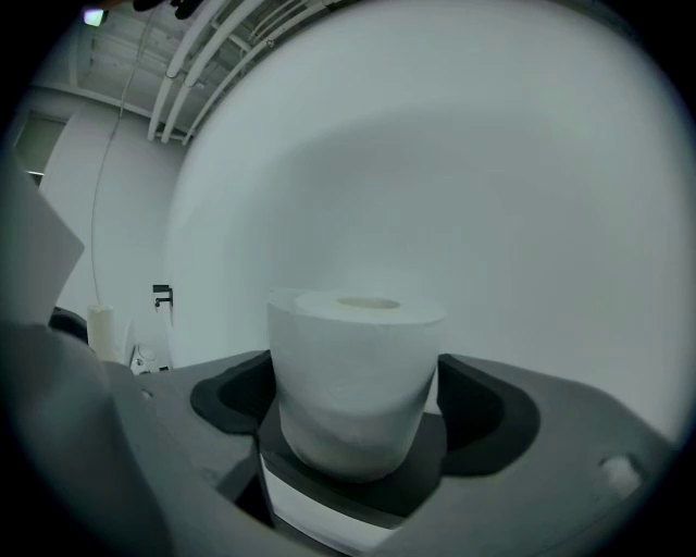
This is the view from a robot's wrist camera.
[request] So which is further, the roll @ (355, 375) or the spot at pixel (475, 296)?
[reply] The spot at pixel (475, 296) is more distant.
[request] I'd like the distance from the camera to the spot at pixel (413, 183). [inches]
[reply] Somewhere near 5.2 inches.
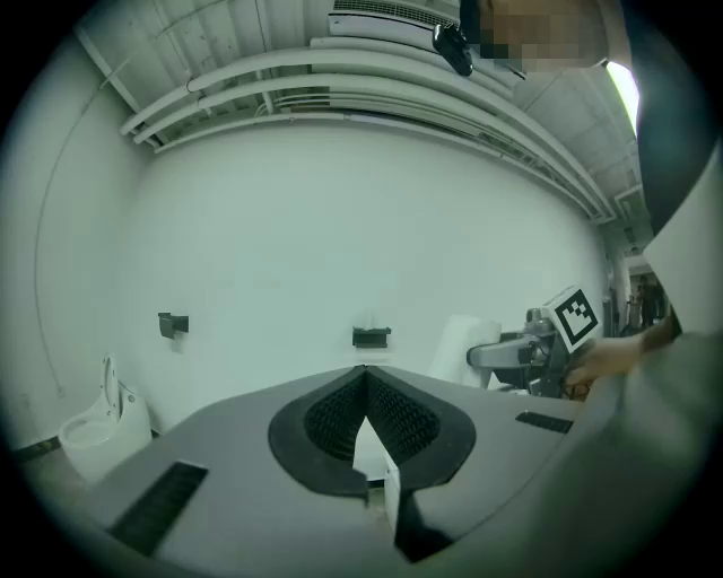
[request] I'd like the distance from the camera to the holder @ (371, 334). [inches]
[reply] Somewhere near 33.3 inches.
